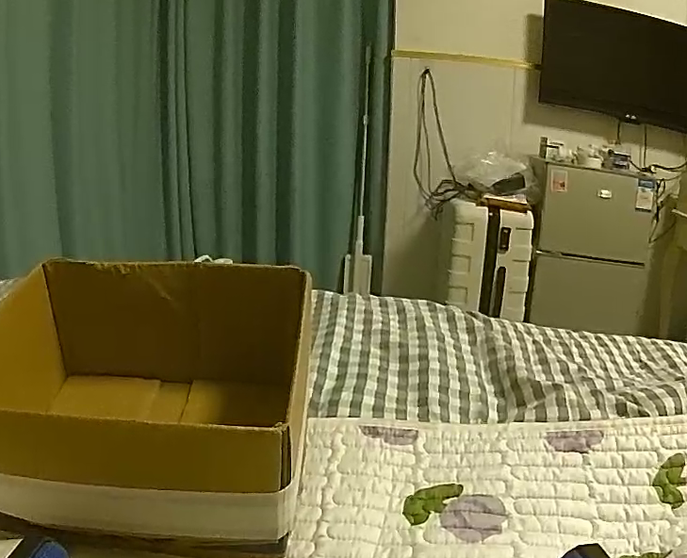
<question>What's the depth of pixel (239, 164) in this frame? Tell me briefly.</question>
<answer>2.37 meters from the camera.</answer>
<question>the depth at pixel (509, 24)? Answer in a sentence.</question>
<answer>I'd estimate 2.03 meters.</answer>
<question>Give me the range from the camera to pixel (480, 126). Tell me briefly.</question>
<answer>Maybe 2.14 meters.</answer>
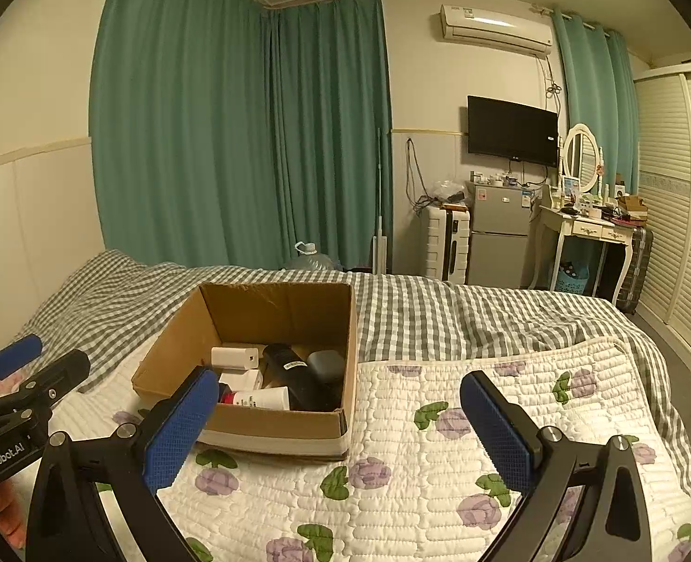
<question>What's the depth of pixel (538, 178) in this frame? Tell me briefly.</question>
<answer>1.72 meters from the camera.</answer>
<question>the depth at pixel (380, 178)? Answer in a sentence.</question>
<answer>I'd estimate 2.10 meters.</answer>
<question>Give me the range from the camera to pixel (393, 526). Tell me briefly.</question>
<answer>Maybe 0.19 meters.</answer>
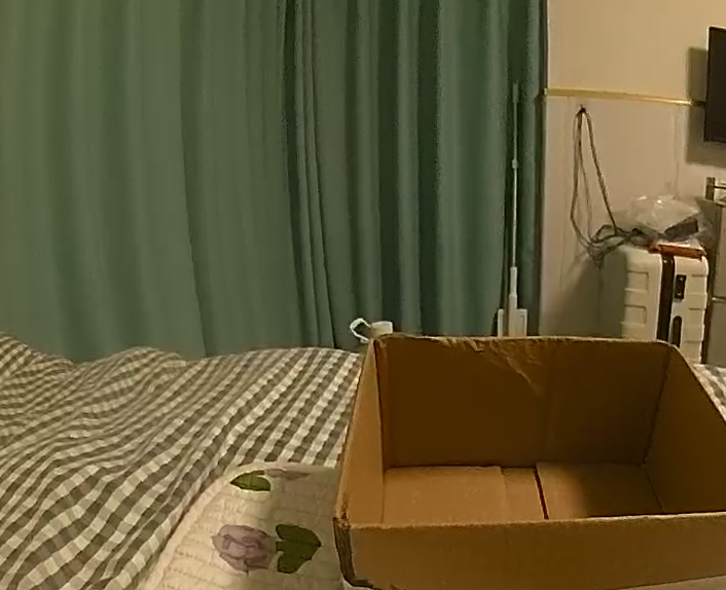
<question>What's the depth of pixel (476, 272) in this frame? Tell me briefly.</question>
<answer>2.37 meters from the camera.</answer>
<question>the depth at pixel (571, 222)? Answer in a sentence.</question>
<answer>I'd estimate 2.20 meters.</answer>
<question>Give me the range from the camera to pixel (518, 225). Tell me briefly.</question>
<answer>Maybe 2.29 meters.</answer>
